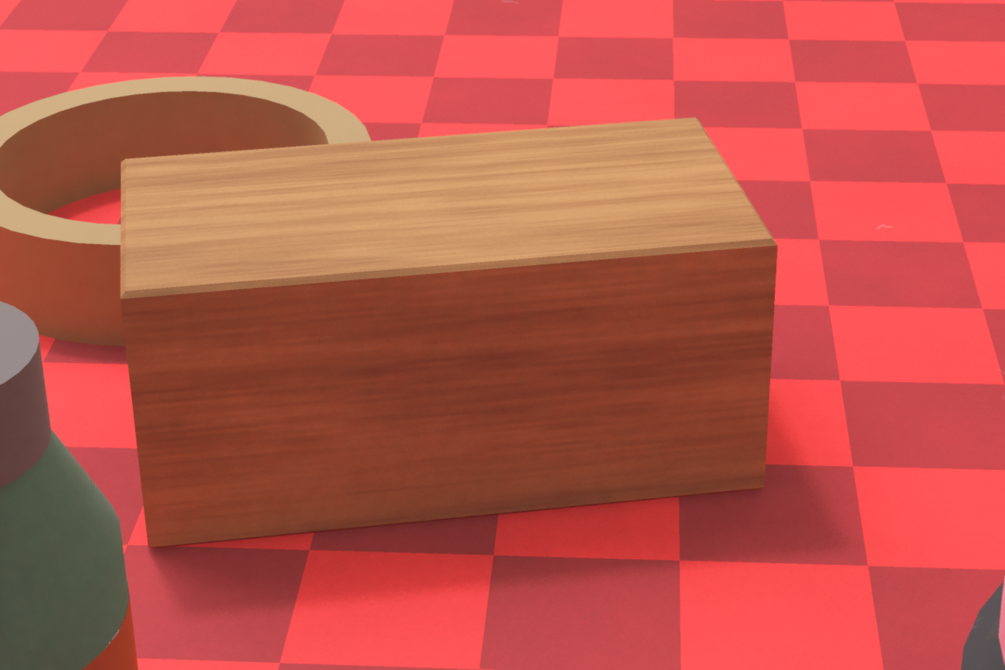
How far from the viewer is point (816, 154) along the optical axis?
0.53 meters

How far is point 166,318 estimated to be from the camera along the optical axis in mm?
356

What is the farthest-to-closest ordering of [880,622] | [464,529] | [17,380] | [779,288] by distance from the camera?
[779,288], [464,529], [880,622], [17,380]

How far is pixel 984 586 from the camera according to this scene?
36.4 cm

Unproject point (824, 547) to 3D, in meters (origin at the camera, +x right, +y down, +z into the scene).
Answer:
(0.058, 0.038, 0.376)

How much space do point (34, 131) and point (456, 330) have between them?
171 mm

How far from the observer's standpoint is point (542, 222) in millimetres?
375

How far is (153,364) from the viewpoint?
35.9 cm

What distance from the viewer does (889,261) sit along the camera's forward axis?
0.48 meters

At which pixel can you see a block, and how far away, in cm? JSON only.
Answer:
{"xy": [442, 329], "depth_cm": 36.5}

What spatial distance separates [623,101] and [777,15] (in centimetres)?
8.3

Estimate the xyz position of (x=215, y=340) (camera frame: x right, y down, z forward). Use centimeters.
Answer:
(-4.9, 0.1, 35.9)

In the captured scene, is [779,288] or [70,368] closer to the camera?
[70,368]

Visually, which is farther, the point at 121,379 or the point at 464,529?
the point at 121,379

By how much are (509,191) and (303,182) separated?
39 millimetres

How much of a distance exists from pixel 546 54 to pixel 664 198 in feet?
0.72

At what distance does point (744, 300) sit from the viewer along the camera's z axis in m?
0.37

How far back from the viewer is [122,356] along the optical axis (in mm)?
441
